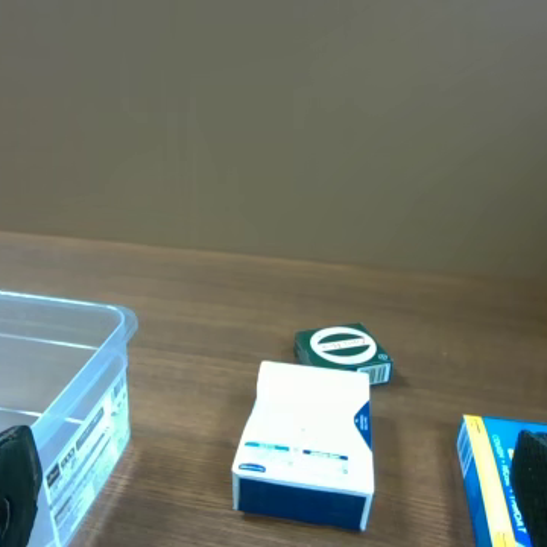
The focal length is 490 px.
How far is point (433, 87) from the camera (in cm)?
52.3
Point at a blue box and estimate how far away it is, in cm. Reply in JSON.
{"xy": [486, 433], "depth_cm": 32.8}
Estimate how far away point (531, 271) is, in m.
0.598
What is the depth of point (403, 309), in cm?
53.1
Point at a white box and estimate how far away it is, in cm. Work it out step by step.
Position in the image: (304, 461)
Edge pixels: (243, 434), (371, 453)
Size in the image = sqrt((371 - 243)^2 + (453 - 434)^2) = 129 px
Actual size ≈ 8.0 cm
Depth = focal length * actual size / size in the image = 490 * 8.0 / 129 = 30.4 cm
